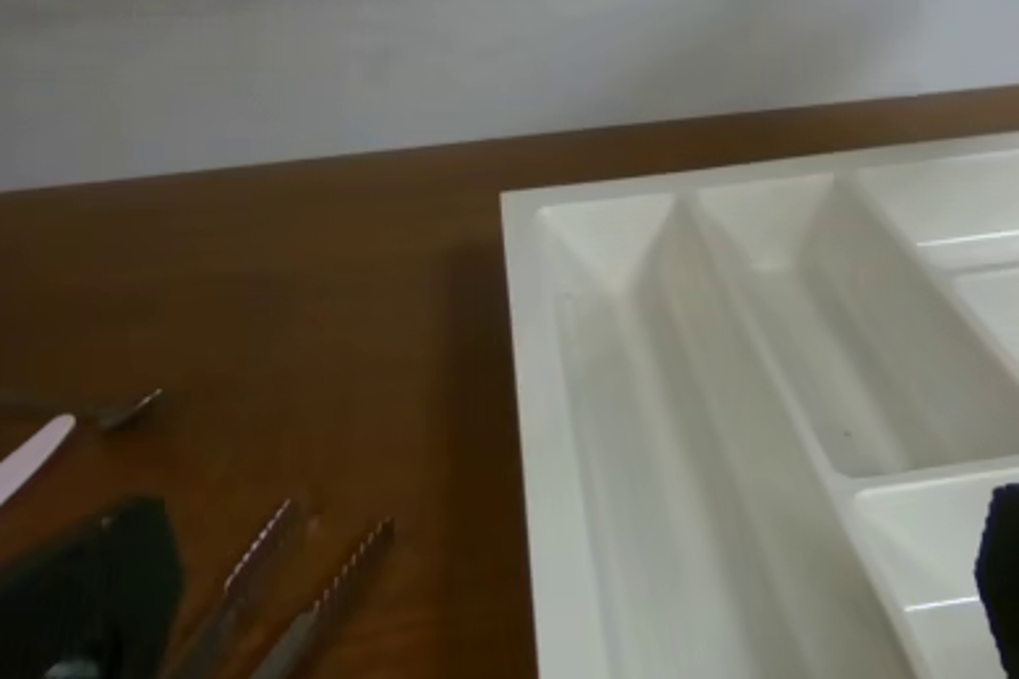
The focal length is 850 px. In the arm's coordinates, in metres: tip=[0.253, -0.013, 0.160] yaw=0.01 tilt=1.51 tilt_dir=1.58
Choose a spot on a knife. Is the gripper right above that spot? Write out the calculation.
Knife: at (325, 612)
Where the gripper would land: below the picture
Error right in the picture: about -0.099 m
Error up in the picture: about 0.119 m
Picture right, in the arm's axes = (cos(yaw), sin(yaw)) = (cos(0.01), sin(0.01)) = (1.000, 0.010)
Picture up, in the arm's axes = (-sin(yaw), cos(yaw)) = (-0.010, 1.000)
Move = error right * picture right + error up * picture up = -0.099 * (1.000, 0.010) + 0.119 * (-0.010, 1.000) = (-0.100, 0.118) m
Target = tip + move = (0.253, -0.013) + (-0.100, 0.118) = (0.153, 0.105) m
Length of the move = sqrt((-0.100)^2 + 0.118^2) = 0.155 m
Lined up (within 0.02 m)? 0.155 >= 0.02, so no
